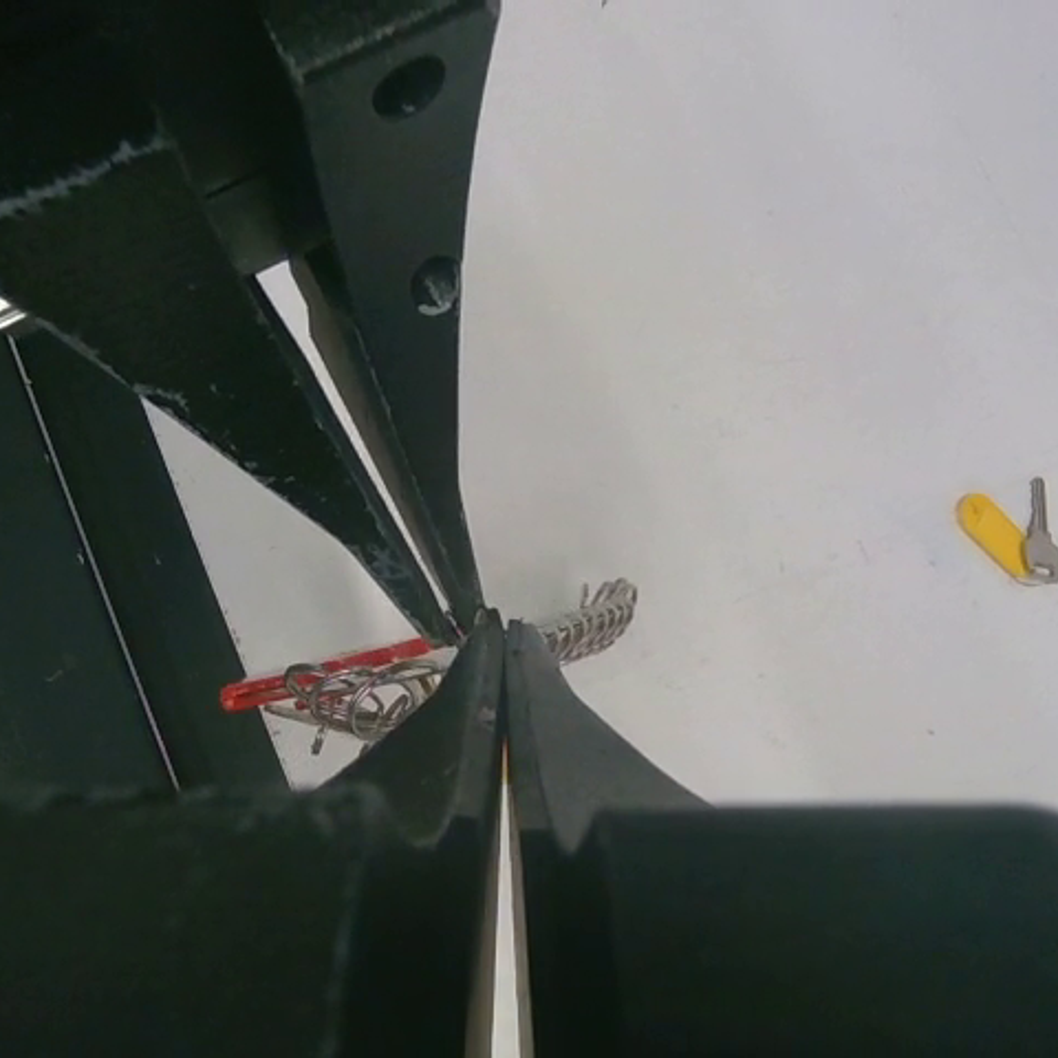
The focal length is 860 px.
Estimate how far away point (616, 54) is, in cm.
41.9
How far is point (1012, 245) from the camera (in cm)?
45.1
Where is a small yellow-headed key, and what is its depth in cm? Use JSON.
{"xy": [986, 523], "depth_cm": 40.8}
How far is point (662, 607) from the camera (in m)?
0.362
